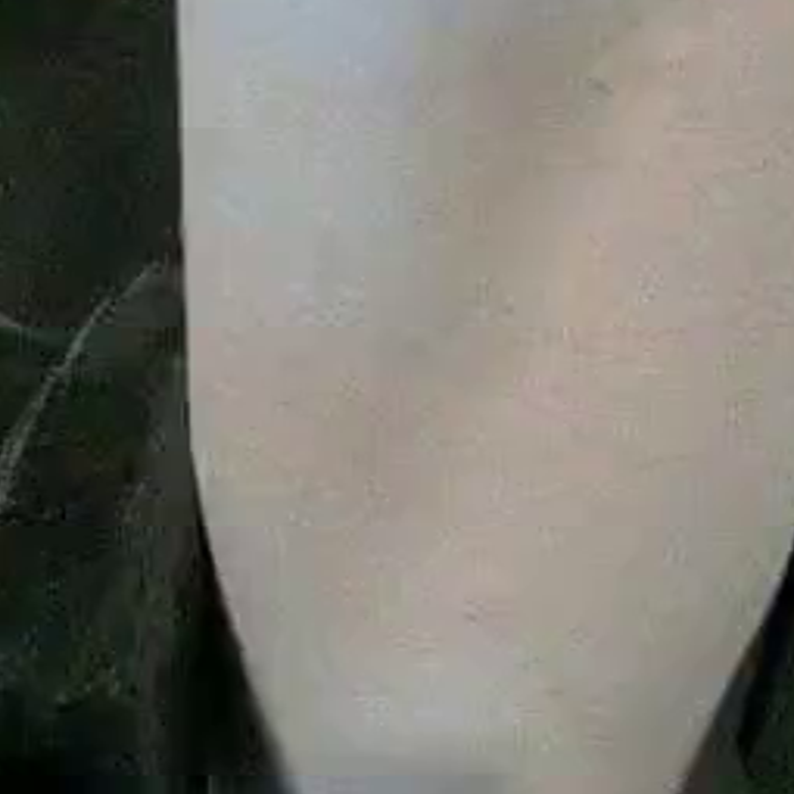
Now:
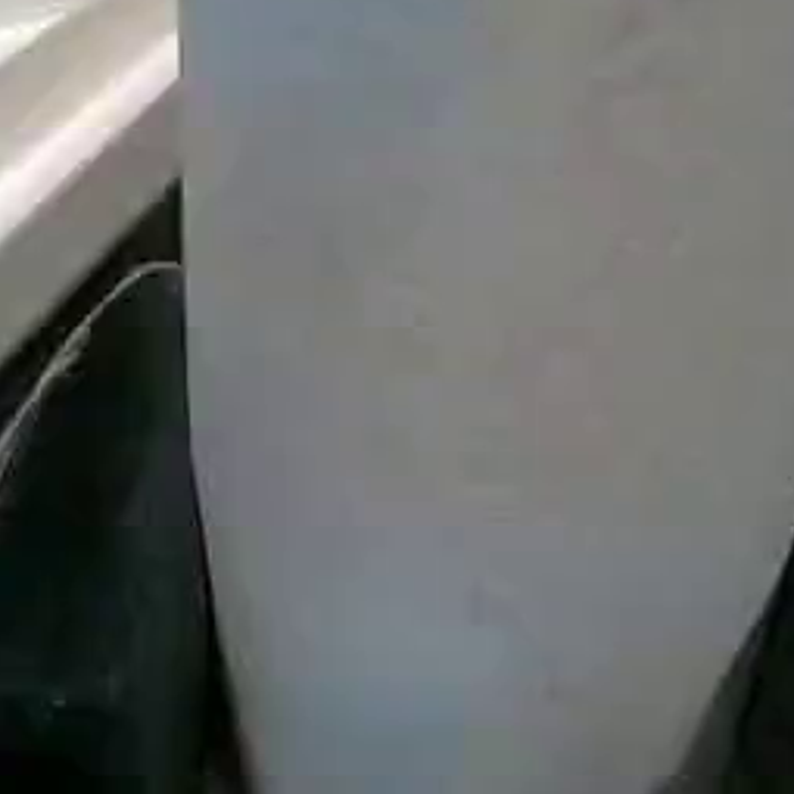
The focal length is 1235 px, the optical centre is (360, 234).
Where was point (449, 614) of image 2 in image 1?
moved
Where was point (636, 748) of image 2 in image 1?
moved
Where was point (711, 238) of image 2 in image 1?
moved
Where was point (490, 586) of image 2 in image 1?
moved
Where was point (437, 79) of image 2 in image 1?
moved
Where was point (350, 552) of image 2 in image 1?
moved
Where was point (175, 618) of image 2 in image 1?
on the gripper
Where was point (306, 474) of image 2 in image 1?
moved
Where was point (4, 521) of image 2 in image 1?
on the gripper
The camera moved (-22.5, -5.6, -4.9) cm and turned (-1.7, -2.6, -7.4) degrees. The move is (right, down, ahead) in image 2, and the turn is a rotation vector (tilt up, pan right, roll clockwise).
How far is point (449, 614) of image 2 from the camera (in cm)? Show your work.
Same point in image 1: it moved, so can't triangulate
Depth ≈ 6.2 cm
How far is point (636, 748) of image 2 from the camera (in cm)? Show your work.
Same point in image 1: it moved, so can't triangulate
Depth ≈ 6.9 cm
